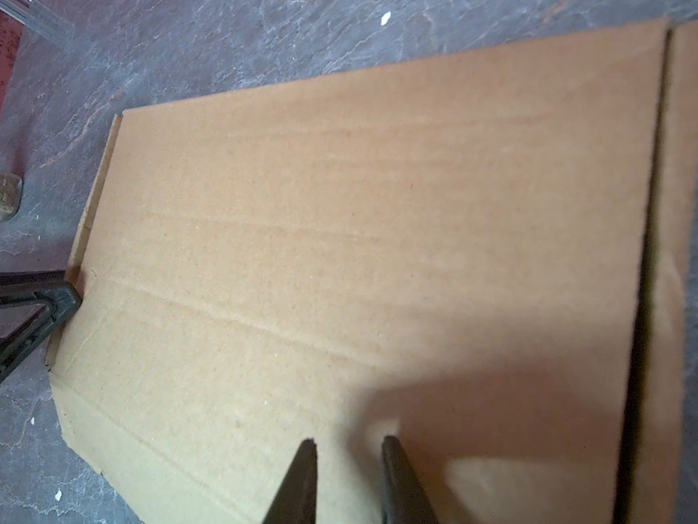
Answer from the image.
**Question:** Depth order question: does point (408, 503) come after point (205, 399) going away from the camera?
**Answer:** Nope.

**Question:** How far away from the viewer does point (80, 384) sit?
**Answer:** 18.2 cm.

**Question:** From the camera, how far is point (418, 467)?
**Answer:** 9.3 cm.

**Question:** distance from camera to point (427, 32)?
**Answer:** 18.2 cm.

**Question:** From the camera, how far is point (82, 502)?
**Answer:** 24.5 cm.

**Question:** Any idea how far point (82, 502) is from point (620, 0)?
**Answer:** 42.4 cm.

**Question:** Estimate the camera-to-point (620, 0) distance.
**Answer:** 14.2 cm.

